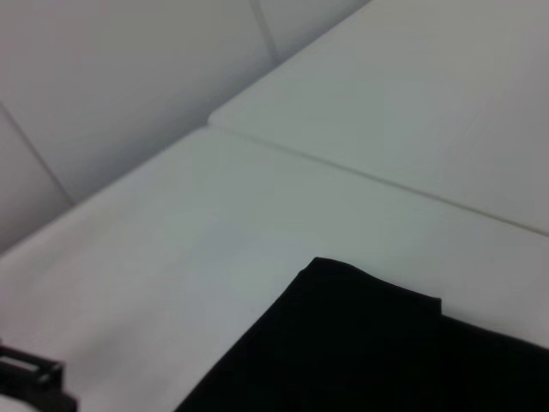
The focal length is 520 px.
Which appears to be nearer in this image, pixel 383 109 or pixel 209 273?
pixel 209 273

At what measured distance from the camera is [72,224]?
0.658 m

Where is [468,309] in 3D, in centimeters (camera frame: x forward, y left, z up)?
(36.5, -13.2, -7.1)

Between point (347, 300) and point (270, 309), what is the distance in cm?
6.2

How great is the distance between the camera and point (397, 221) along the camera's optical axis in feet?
1.506

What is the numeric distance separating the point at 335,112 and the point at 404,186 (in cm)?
19.7

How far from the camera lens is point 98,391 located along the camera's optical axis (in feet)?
1.371

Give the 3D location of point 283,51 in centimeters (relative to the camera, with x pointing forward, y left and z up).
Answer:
(86.9, -0.6, 26.0)

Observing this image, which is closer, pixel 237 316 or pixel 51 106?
pixel 237 316

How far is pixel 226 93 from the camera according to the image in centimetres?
83.5

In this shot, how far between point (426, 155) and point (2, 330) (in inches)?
18.19

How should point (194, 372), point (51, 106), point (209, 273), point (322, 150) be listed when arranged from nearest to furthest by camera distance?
point (194, 372), point (209, 273), point (322, 150), point (51, 106)

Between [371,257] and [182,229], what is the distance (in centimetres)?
22.4

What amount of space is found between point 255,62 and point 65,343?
537 mm

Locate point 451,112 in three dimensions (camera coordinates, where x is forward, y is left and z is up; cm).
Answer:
(56.6, -18.6, 10.3)

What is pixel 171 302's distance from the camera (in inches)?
18.70

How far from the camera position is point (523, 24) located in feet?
2.191

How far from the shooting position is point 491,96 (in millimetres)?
565

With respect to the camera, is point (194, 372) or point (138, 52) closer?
point (194, 372)

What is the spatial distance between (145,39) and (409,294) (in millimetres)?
539

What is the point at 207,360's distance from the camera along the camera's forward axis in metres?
0.406

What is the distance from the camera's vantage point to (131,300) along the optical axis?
49.6cm

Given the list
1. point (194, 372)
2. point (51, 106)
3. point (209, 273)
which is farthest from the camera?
point (51, 106)
